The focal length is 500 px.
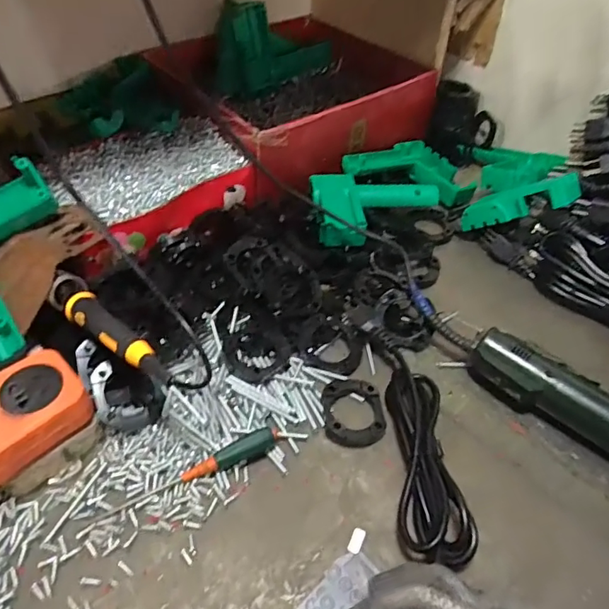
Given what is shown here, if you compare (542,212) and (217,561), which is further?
(542,212)

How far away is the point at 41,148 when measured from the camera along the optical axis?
2.125 ft

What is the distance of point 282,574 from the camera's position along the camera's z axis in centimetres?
33.8

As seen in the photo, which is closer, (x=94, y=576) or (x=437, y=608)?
(x=437, y=608)

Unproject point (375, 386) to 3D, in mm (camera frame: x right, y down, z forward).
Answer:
(61, 71, 434)

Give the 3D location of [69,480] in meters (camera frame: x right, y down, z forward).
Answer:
(-0.174, 0.130, 0.373)

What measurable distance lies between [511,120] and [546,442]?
45.7 cm

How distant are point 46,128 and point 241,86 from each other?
26.3 centimetres

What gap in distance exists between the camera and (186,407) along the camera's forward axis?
406mm

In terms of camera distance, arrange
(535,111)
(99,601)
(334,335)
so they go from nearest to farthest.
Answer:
1. (99,601)
2. (334,335)
3. (535,111)

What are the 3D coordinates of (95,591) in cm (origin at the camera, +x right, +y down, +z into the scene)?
(-13.5, 18.5, 32.6)

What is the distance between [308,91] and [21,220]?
0.45 m

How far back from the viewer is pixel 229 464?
0.38 meters

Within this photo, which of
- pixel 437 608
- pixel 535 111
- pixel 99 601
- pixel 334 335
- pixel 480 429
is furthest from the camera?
pixel 535 111

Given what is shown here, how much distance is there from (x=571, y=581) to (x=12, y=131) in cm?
71.6

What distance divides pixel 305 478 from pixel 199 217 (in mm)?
274

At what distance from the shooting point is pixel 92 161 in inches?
20.69

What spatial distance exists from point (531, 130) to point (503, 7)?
0.15 m

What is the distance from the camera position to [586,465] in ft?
1.31

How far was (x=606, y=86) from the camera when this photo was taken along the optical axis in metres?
0.56

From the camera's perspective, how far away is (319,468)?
1.289ft

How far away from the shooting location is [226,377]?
1.383 ft

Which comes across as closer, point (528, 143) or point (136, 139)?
point (136, 139)
